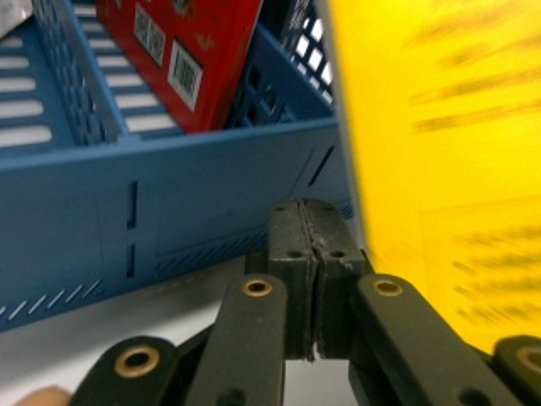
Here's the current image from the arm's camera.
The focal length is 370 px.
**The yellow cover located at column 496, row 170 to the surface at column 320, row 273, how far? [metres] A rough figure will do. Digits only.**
0.05

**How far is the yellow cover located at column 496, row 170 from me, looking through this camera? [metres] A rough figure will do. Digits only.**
0.09

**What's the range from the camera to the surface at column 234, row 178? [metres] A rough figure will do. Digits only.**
0.14

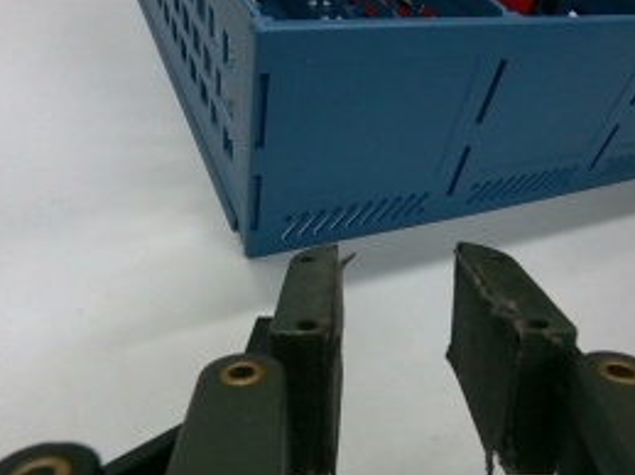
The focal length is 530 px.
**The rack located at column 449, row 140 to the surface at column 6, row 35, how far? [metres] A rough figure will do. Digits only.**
0.24

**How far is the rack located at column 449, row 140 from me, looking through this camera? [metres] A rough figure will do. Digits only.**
0.19

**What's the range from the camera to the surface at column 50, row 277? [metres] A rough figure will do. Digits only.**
0.19

